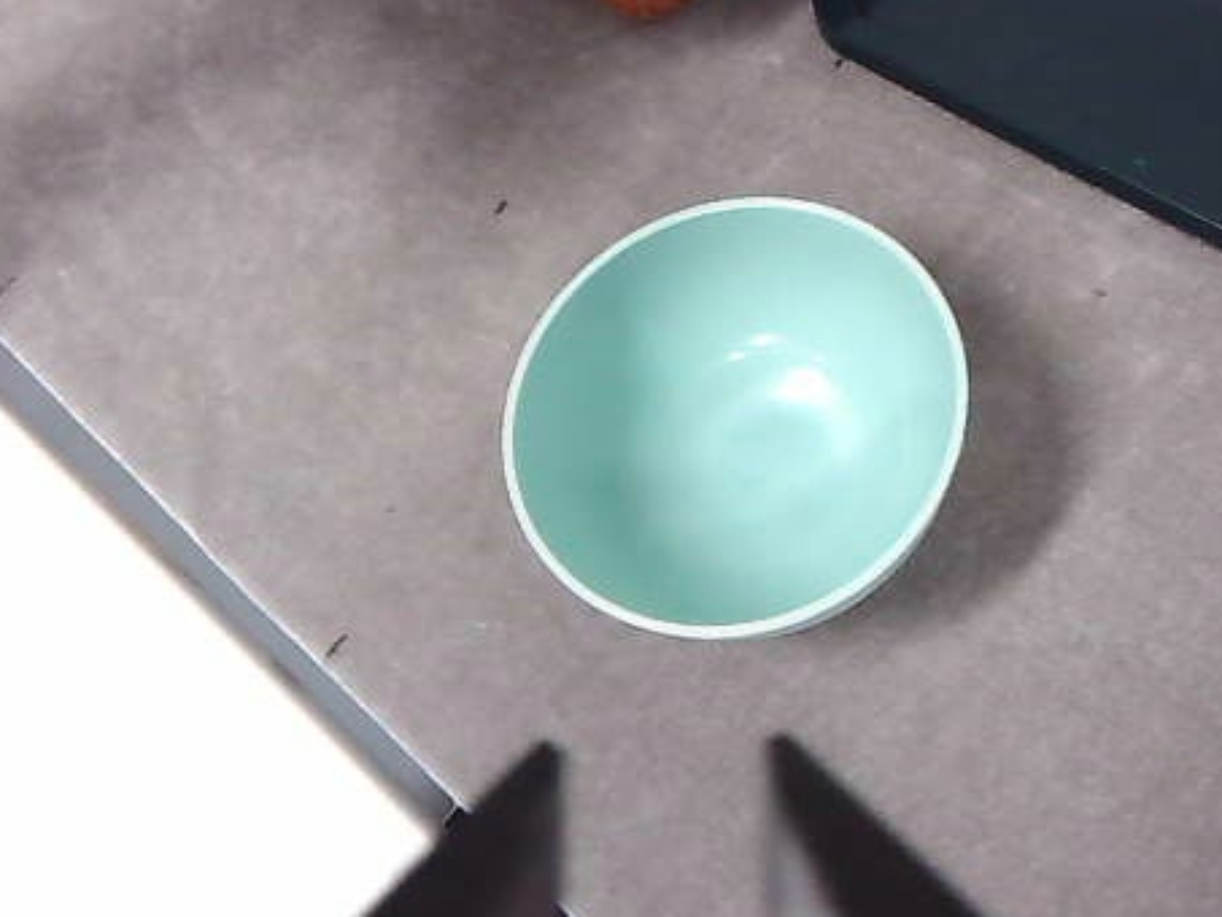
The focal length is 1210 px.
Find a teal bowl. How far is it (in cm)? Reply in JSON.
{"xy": [735, 408], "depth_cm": 35.9}
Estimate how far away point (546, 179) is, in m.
0.42
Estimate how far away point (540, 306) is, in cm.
40.0
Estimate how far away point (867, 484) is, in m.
0.34
